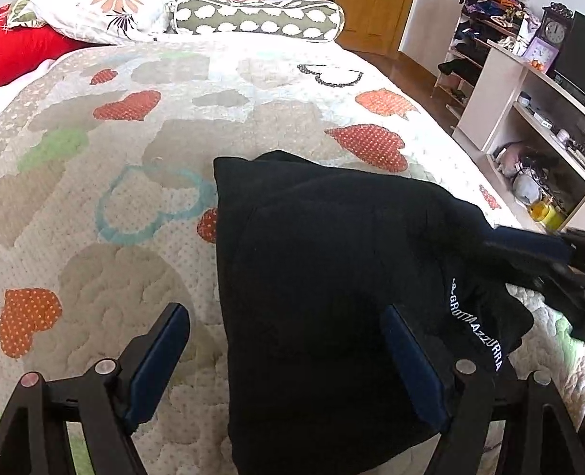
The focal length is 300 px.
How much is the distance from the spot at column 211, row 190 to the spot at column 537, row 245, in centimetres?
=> About 24 centimetres.
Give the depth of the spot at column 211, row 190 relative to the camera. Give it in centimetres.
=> About 23 centimetres.
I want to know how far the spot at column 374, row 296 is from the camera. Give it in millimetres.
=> About 132 millimetres.
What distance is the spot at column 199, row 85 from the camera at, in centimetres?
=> About 35 centimetres.
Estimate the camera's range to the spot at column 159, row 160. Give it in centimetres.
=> About 24 centimetres.
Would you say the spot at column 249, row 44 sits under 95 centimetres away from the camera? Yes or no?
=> Yes.
